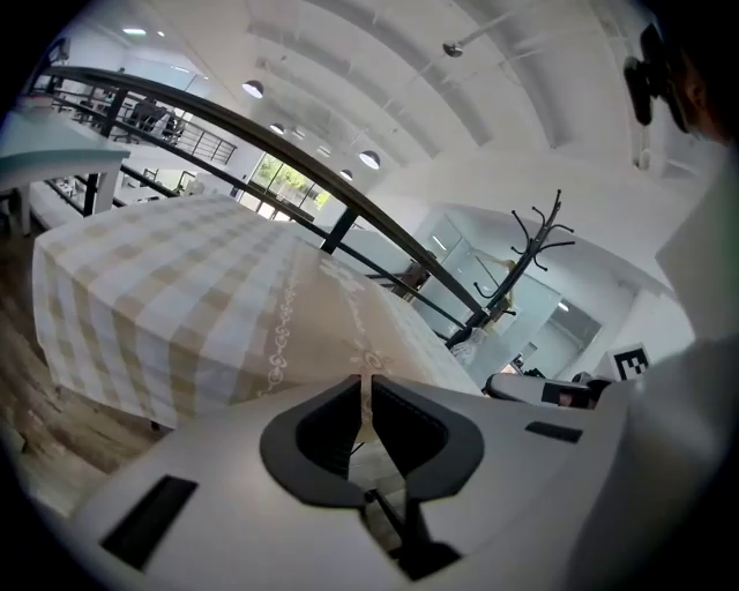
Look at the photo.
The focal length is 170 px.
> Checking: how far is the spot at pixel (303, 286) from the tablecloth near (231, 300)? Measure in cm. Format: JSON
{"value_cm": 15.5}
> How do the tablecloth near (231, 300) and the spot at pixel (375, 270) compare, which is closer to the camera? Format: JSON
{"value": "tablecloth near (231, 300)"}
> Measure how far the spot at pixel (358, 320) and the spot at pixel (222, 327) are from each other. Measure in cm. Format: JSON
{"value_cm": 25.7}
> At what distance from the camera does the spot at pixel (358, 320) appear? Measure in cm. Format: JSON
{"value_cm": 37.0}
